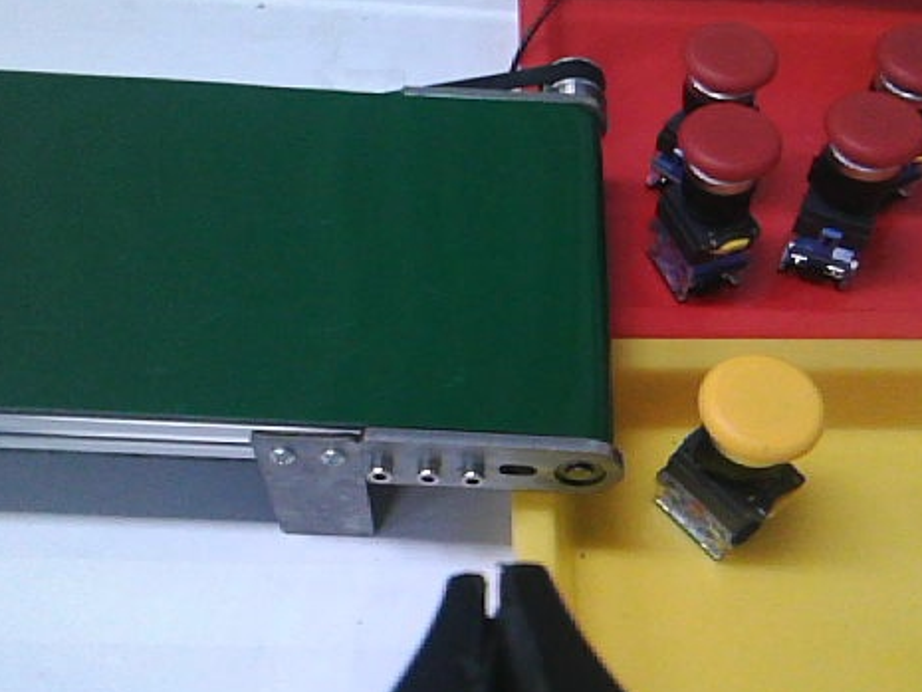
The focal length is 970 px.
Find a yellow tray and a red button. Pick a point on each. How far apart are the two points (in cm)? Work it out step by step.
Yellow tray: pixel (788, 665), depth ≈ 32.7 cm
Red button: pixel (730, 143), depth ≈ 35.7 cm
Gap in the image plane ≈ 18.1 cm
Depth gap = 35.7 - 32.7 = 3.0 cm
Straight-line distance = sqrt(gap in the image plane^2 + depth gap^2) = sqrt(18.1^2 + 3.0^2) = 18.3 cm
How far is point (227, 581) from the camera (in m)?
0.342
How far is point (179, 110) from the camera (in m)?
0.364
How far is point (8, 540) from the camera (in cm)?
34.7
